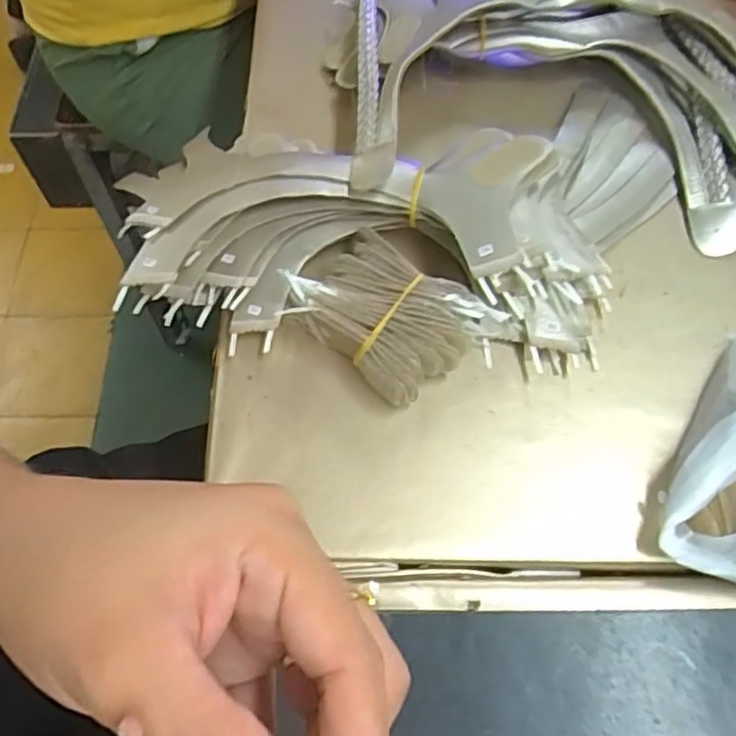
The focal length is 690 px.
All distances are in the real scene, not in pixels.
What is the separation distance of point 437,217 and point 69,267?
1129mm

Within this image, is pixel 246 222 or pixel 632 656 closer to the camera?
pixel 632 656

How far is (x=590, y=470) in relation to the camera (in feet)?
1.17

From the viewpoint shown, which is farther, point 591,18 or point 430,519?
point 591,18

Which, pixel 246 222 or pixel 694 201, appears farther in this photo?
pixel 694 201

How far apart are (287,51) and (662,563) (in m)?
0.42

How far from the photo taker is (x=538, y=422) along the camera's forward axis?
1.213ft

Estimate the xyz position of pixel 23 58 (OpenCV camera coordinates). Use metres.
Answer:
(-0.764, -0.686, 1.519)

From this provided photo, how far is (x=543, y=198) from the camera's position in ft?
1.31

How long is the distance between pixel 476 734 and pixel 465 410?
0.16 metres

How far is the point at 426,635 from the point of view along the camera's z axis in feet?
1.00

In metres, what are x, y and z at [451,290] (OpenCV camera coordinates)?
(0.044, -0.041, 0.364)

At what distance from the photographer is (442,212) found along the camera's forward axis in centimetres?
38.0

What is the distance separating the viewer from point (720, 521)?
0.33m

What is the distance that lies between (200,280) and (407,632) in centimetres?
21.5

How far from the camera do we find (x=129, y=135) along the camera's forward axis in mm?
720

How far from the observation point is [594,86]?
1.539ft

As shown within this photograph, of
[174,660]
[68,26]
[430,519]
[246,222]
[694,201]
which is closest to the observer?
[174,660]

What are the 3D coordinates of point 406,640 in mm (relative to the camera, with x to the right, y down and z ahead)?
(17, 121, 303)

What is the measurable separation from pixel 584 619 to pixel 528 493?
6.8cm

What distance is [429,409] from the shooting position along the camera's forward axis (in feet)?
1.22

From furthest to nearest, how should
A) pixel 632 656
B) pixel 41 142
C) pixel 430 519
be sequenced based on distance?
1. pixel 41 142
2. pixel 430 519
3. pixel 632 656

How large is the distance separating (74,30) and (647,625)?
0.68 metres
